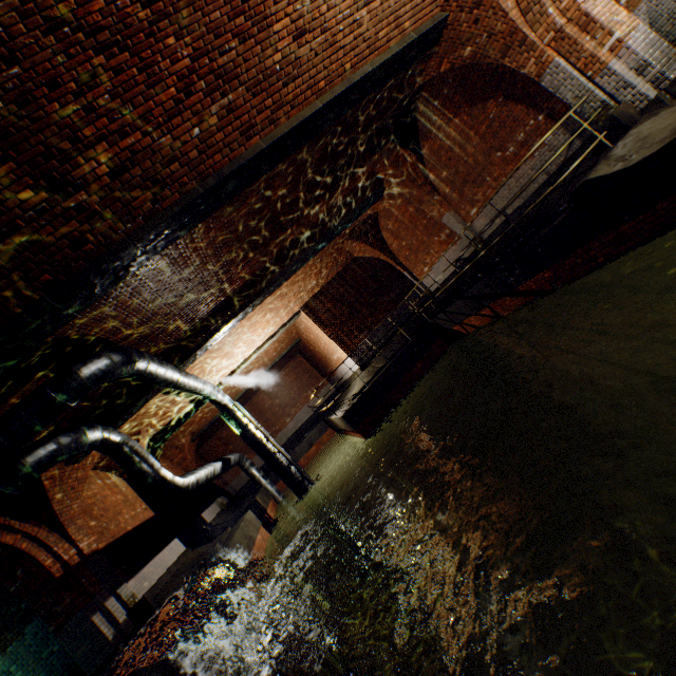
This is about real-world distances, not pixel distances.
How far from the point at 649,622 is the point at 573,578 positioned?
5.31 ft

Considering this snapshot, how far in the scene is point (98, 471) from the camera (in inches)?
449

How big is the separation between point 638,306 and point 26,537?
1371 centimetres

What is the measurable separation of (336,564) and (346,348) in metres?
9.51

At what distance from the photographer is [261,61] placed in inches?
180

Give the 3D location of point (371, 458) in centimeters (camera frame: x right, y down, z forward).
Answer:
(162, 589, 1645)

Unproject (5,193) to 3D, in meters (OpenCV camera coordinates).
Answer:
(-3.42, -1.48, 3.48)

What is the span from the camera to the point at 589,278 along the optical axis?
7.07 m

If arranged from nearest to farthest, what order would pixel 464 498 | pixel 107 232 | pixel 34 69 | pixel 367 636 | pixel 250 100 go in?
pixel 34 69 < pixel 107 232 < pixel 250 100 < pixel 367 636 < pixel 464 498

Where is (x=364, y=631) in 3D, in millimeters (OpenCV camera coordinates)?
(789, 8591, 9906)

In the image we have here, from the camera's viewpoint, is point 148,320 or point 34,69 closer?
point 34,69

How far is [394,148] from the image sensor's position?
402 inches

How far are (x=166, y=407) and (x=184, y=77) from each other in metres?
10.9

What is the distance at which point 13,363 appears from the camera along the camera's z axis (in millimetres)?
4668

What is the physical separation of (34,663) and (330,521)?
339 inches

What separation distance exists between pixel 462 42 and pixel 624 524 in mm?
10488

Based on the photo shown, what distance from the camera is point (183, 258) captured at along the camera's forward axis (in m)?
6.49

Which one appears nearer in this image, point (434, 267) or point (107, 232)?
point (107, 232)

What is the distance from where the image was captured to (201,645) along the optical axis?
5633mm

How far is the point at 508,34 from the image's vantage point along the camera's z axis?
6730 mm

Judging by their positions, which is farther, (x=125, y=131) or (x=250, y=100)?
(x=250, y=100)

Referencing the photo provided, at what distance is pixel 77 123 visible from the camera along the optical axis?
139 inches

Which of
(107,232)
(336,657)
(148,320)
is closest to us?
(107,232)
